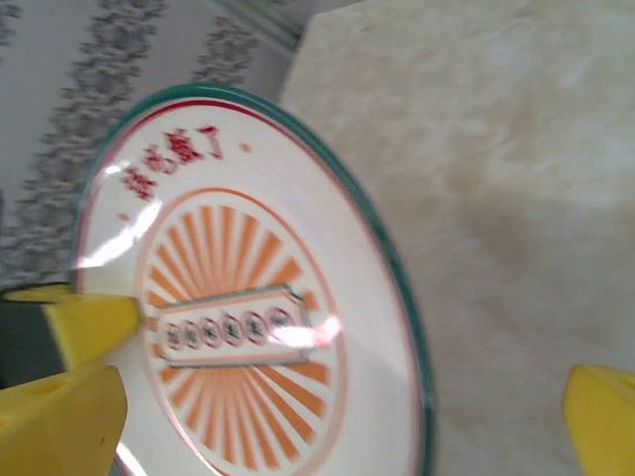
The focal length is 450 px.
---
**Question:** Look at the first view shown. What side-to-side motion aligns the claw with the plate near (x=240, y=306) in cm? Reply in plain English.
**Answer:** Measured sideways from the fingers, the position of the plate near (x=240, y=306) is 4.0 cm left.

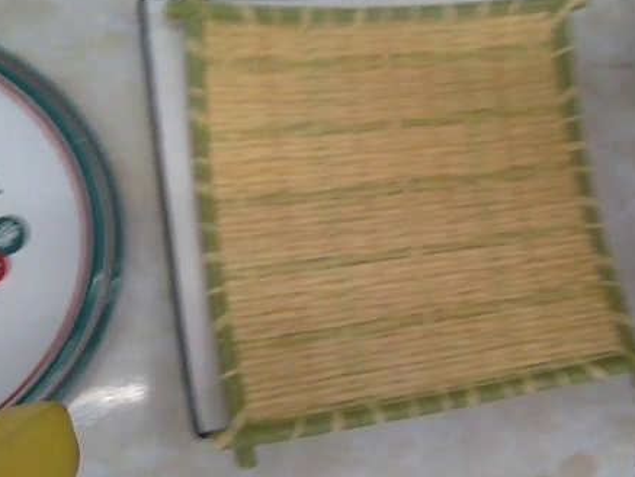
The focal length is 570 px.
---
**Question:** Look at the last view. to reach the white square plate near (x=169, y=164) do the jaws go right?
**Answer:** nope

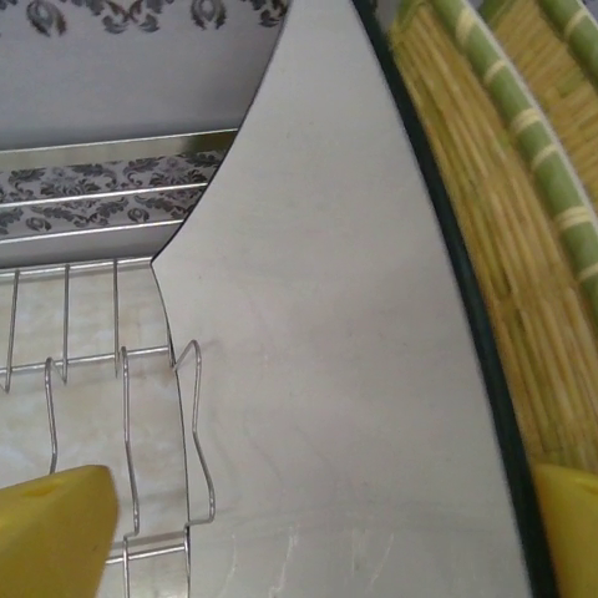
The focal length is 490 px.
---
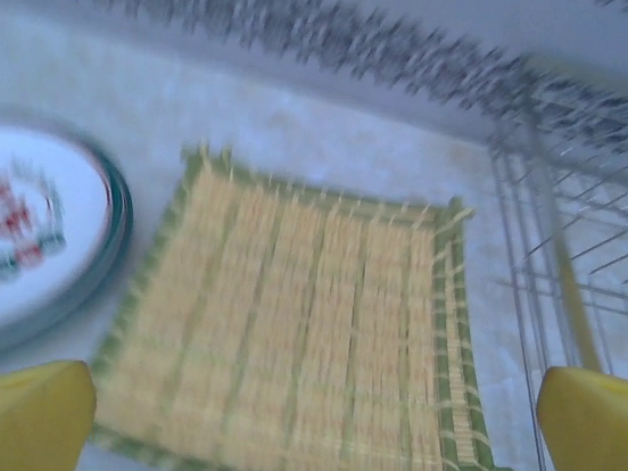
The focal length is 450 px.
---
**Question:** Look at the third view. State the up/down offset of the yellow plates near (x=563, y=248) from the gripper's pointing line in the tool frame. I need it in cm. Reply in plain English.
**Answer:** To line the gripper up with the yellow plates near (x=563, y=248) in its own frame, it must move 3.4 cm up.

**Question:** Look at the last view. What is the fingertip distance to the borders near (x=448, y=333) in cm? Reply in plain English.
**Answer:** The straight-line distance between the gripper tips and the borders near (x=448, y=333) is 25.2 cm.

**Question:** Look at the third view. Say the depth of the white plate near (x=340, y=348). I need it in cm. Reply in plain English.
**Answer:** From where the picture was taken, the white plate near (x=340, y=348) is about 15.2 cm away.

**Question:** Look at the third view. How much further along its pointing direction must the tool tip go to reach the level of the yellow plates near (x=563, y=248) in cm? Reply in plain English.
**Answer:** The forward distance from the fingertips along the tool axis to the yellow plates near (x=563, y=248) is 4.1 cm.

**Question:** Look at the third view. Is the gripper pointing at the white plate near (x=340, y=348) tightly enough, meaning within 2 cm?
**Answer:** yep

